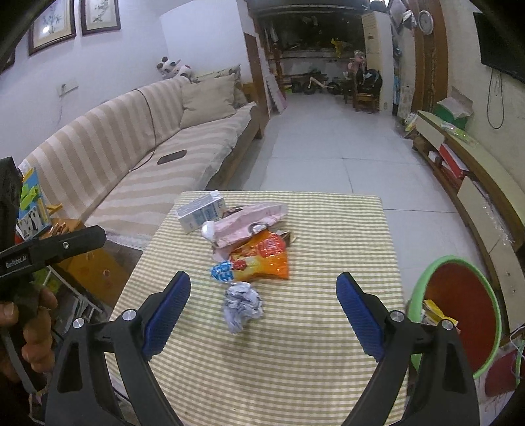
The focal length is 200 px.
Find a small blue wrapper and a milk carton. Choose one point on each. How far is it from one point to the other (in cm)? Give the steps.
Small blue wrapper: at (221, 271), depth ≈ 28.8 cm
Milk carton: at (202, 211), depth ≈ 42.2 cm
Gap in the image plane ≈ 11.8 cm
Depth gap = 42.2 - 28.8 = 13.4 cm
Distance = √(gap in the image plane² + depth gap²) = √(11.8² + 13.4²) = 17.9 cm
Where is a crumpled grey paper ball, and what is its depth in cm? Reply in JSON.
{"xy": [242, 305], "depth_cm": 24.9}
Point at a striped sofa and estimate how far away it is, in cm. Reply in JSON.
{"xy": [131, 157], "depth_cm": 97.6}
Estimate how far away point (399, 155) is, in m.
1.42
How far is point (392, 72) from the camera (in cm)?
180.0
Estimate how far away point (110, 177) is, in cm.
83.7
